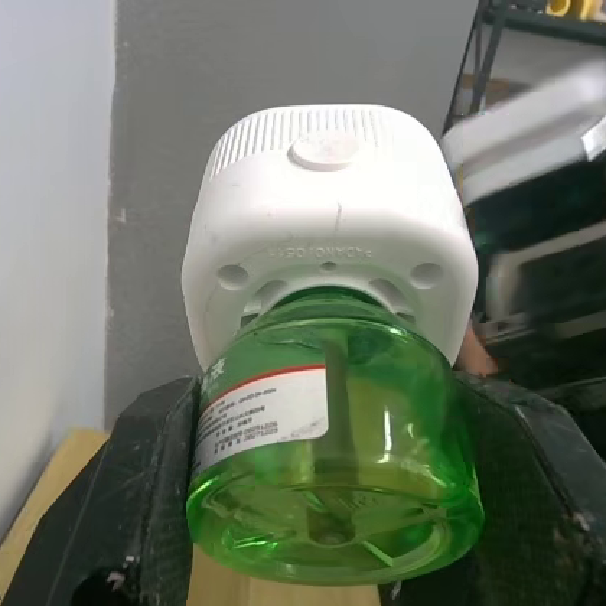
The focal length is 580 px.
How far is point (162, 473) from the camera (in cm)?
6.9
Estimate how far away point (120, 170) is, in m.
0.652
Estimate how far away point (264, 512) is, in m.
0.077
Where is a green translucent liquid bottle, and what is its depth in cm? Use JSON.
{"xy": [334, 469], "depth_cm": 7.0}
